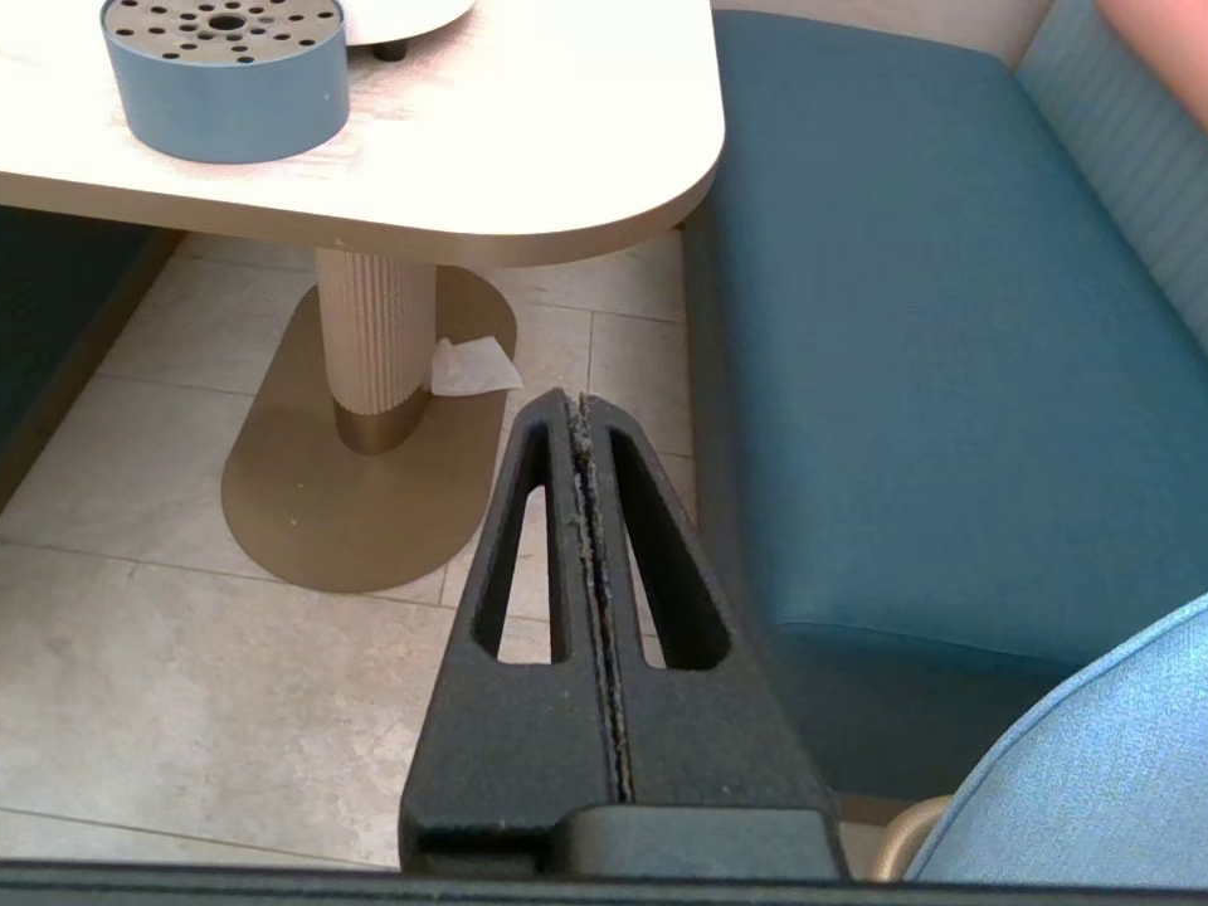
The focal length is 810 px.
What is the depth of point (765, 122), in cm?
108.8
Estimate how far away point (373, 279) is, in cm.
99.5
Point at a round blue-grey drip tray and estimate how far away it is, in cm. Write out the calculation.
Location: (234, 64)
Edges: (117, 81), (346, 81)
Apparent size = 346 - 117 = 229 px
Real size ≈ 11.1 cm
Depth = focal length · real size / apparent size = 810 · 11.1 / 229 = 39.3 cm
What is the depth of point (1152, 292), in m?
0.92
